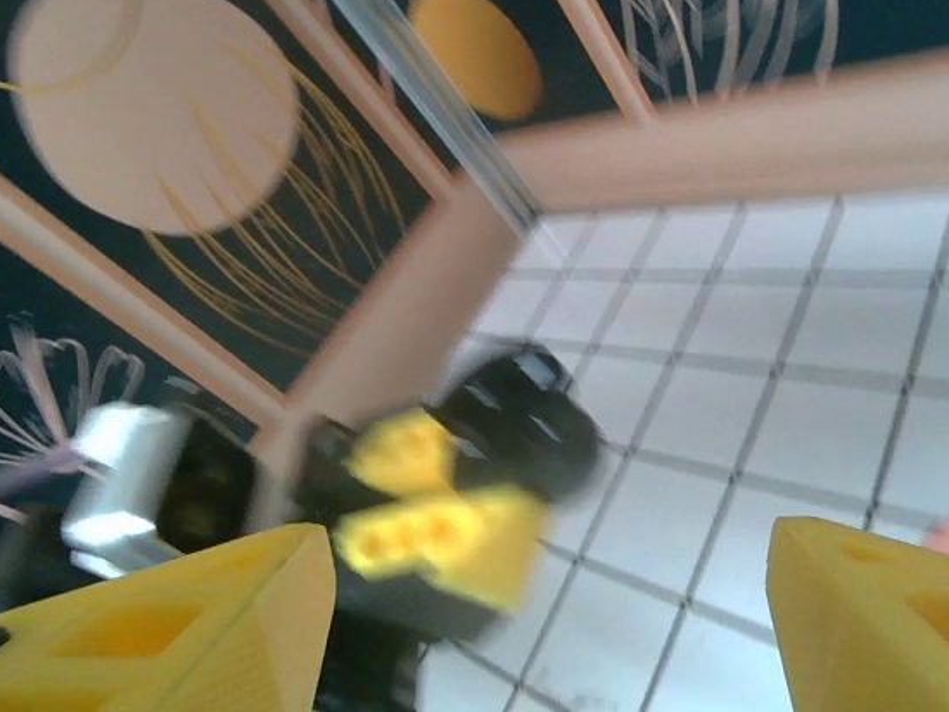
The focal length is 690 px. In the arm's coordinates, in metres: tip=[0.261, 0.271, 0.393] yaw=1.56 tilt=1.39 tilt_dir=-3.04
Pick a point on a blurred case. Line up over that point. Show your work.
Blurred case: pixel (517, 427)
Where the gripper would land: below the image
Offset right in the image ≈ -0.043 m
Offset up in the image ≈ 0.083 m
Image right, in the arm's axes = (cos(yaw), sin(yaw)) = (cos(1.56), sin(1.56)) = (0.011, 1.000)
Image up, in the arm's axes = (-sin(yaw), cos(yaw)) = (-1.000, 0.011)
Move = offset right * image right + offset up * image up = -0.043 * (0.011, 1.000) + 0.083 * (-1.000, 0.011) = (-0.083, -0.042) m
New position = tip + move = (0.261, 0.271) + (-0.083, -0.042) = (0.178, 0.229) m
Distance to move = sqrt((-0.083)^2 + (-0.042)^2) = 0.093 m
Already lined up (within 0.02 m)? 0.093 >= 0.02, so no
